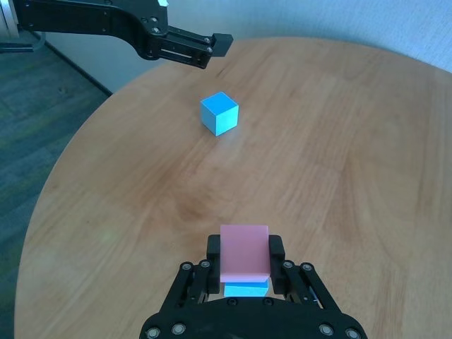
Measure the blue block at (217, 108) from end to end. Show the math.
Actual size: about 4.2 cm
Opposite edges: (211, 96), (228, 130)
Size in pixels = sqrt((228 - 211)^2 + (130 - 96)^2) = 38 px
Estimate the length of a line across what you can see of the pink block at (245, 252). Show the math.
Actual size: about 3.4 cm
Opposite edges: (245, 224), (245, 282)
Size in pixels = 282 - 224 = 58 px
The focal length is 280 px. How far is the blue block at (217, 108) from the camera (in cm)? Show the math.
Distance from the camera = focal length * actual size / size in pixels = 280 * 4.2 / 38 = 30.9 cm
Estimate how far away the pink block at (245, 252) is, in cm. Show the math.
Distance from the camera = focal length * actual size / size in pixels = 280 * 3.4 / 58 = 16.4 cm
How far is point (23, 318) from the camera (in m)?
0.199
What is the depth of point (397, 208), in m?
0.267
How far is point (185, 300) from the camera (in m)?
0.121
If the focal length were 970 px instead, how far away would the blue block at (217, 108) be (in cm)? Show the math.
Distance from the camera = focal length * actual size / size in pixels = 970 * 4.2 / 38 = 107.2 cm
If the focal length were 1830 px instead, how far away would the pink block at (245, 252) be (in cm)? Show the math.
Distance from the camera = focal length * actual size / size in pixels = 1830 * 3.4 / 58 = 107.3 cm
